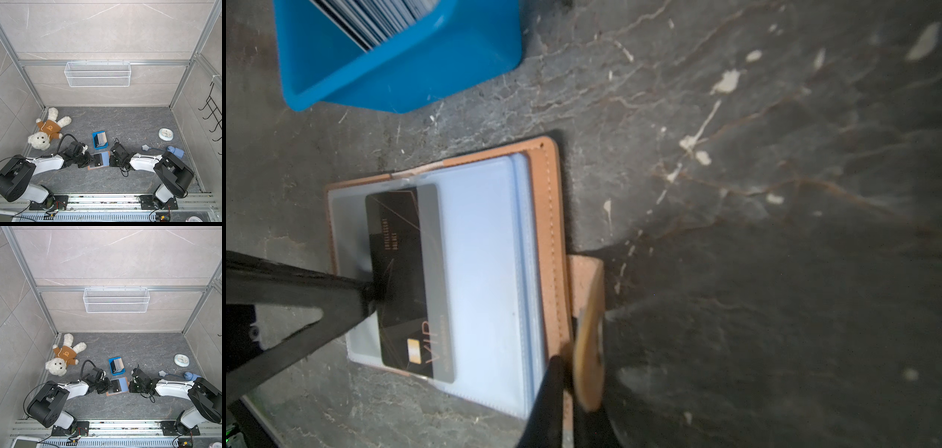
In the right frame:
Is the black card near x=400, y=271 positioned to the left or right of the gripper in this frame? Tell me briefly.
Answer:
Should be left.
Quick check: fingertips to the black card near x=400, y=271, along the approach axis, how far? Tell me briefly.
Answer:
Approx. 41 millimetres.
